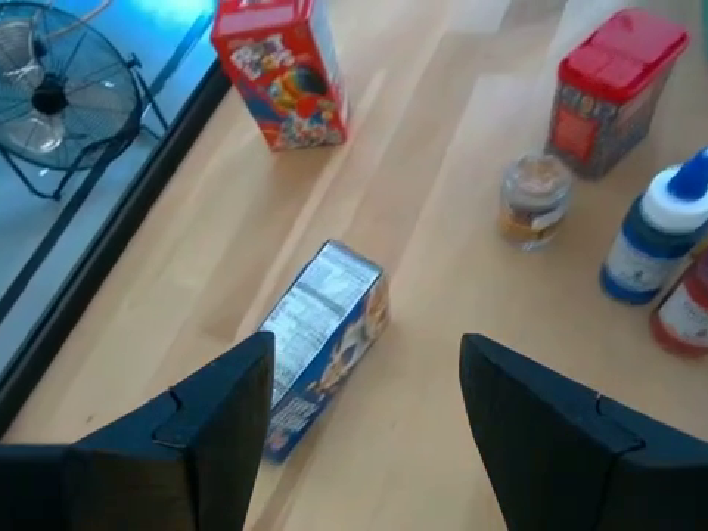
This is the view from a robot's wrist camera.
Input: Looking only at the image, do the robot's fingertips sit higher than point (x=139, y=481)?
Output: yes
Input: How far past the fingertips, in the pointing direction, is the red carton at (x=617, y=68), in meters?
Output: 0.200
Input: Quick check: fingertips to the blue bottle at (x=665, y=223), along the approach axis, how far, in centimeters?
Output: 11.9
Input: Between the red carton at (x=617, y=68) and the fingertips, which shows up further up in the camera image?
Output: the red carton at (x=617, y=68)
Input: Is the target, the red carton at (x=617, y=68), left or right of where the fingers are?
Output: right
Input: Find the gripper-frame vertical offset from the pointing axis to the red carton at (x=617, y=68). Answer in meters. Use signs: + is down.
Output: -0.072
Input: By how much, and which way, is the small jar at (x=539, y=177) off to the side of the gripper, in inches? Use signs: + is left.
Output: -4.7
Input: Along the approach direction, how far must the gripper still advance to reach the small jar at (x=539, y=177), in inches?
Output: 7.5
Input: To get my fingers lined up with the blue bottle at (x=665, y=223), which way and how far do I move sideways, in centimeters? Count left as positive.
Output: -15.0
